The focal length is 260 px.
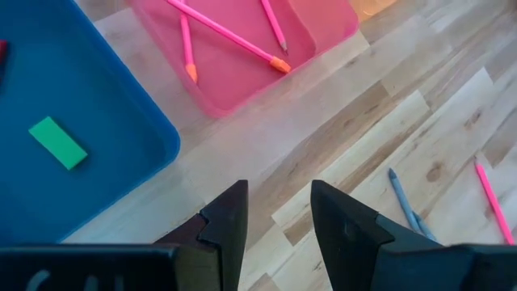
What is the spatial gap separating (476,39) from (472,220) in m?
0.29

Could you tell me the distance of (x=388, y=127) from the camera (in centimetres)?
34.6

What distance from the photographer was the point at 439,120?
1.226 feet

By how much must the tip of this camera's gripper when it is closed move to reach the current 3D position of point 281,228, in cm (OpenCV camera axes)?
(1.3, 7.0, 17.9)

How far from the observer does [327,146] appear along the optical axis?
0.32 metres

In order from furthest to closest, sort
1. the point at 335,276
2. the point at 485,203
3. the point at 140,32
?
the point at 485,203, the point at 140,32, the point at 335,276

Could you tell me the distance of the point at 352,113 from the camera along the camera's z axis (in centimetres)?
33.2

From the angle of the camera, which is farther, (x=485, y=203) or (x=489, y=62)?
(x=489, y=62)

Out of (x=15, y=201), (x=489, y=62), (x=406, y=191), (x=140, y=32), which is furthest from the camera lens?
(x=489, y=62)

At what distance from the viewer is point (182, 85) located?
27.5 cm

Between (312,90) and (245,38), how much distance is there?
100 mm

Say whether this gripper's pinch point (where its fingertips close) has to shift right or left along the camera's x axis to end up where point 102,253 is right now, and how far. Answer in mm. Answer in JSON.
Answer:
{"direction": "left", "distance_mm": 31}

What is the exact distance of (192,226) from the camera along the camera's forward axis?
65 millimetres

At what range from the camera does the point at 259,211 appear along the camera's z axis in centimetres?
28.3

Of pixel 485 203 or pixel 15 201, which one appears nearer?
pixel 15 201

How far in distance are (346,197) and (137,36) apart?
0.885 ft

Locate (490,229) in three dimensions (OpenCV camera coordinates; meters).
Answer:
(0.335, 0.119, 0.378)

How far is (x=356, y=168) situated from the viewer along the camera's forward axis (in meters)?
0.33

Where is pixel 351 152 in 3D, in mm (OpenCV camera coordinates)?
(113, 5, 325)

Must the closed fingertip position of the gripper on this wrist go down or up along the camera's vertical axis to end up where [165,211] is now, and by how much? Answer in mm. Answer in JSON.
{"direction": "down", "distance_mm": 42}

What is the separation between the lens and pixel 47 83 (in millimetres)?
238

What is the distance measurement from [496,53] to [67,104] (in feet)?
1.99

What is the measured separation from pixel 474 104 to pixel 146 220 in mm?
483

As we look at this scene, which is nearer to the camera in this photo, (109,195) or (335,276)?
(335,276)

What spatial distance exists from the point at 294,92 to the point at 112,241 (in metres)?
0.24

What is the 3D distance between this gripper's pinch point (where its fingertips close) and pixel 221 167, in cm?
17.5

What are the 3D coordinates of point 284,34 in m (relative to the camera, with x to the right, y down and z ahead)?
(0.029, -0.136, 0.314)
